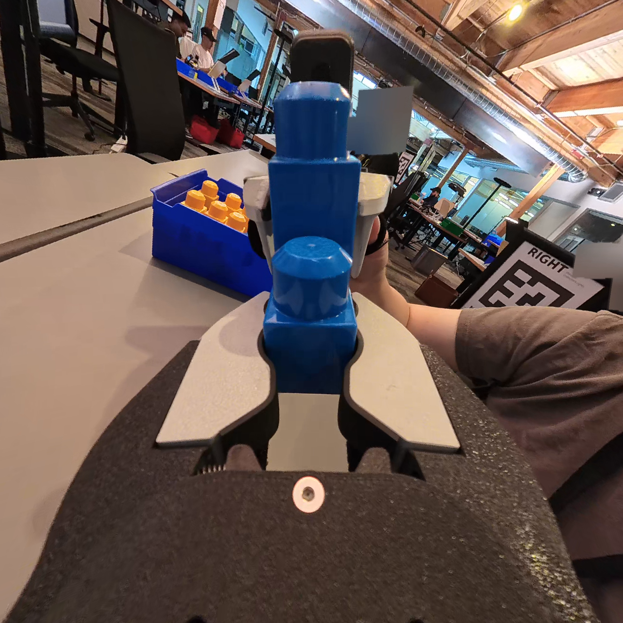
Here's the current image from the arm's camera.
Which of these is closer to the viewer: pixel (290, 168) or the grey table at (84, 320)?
pixel (290, 168)
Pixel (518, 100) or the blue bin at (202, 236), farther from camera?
pixel (518, 100)
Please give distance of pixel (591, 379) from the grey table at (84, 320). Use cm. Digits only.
56.0
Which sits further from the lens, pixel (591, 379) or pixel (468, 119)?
pixel (468, 119)
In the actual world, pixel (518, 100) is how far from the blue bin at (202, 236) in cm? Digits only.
648.9
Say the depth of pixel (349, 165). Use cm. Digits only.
8.3
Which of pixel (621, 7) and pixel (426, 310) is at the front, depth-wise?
pixel (426, 310)
